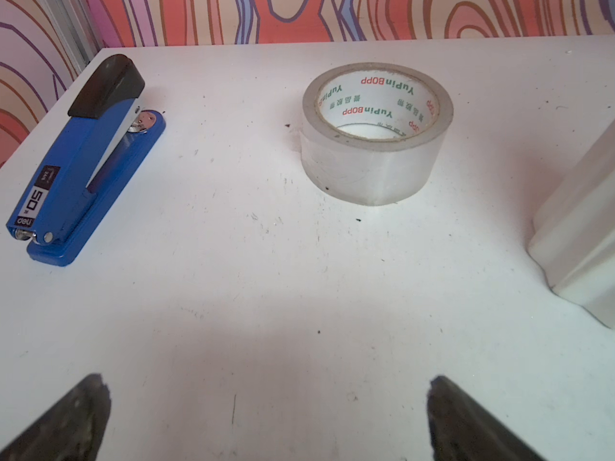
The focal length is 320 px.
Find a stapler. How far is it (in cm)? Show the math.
Pixel: (107, 138)
Edge pixels: (26, 248), (143, 79)
Size in the image = √((143 − 26)² + (248 − 79)²) = 206 px
True size ≈ 14.4 cm
Distance from the camera = focal length × true size / size in the image = 320 × 14.4 / 206 = 22.4 cm
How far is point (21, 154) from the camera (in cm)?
29.1
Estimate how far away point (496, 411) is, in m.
0.145
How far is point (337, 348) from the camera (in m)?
0.167
